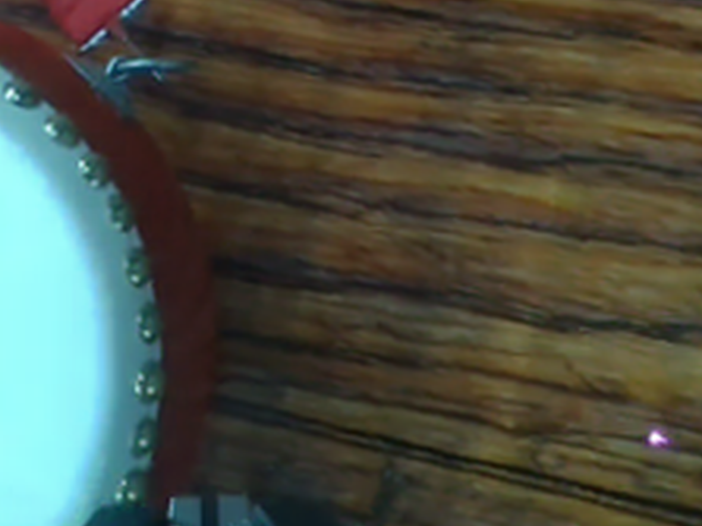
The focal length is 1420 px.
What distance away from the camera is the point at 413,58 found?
0.435 m

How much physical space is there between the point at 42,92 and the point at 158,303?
0.188 ft

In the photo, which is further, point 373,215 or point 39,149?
point 373,215

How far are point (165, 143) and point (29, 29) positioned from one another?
0.180 ft

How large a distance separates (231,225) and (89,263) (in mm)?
119

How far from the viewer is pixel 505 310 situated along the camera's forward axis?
44.1 centimetres

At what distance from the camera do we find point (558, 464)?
17.49 inches

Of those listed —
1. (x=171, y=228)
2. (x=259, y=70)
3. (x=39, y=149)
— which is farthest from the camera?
(x=259, y=70)

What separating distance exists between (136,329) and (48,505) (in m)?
0.044

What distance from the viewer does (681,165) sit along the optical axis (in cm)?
44.1

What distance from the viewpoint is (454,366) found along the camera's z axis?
1.448 feet

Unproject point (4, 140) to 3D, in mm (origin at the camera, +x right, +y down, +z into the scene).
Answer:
(-79, -28, 320)

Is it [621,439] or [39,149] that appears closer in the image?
[39,149]

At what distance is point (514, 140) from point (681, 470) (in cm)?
11.1

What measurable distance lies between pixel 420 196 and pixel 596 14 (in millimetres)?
77

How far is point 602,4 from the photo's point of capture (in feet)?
1.434

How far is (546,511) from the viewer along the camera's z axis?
0.445m

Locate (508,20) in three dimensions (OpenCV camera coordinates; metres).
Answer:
(0.048, -0.074, 0.436)

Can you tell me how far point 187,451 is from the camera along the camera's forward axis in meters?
0.372

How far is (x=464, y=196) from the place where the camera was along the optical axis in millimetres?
438

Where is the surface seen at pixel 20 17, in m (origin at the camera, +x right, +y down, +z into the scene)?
(-0.102, -0.076, 0.429)

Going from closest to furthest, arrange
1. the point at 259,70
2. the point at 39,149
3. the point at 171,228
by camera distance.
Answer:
the point at 39,149, the point at 171,228, the point at 259,70
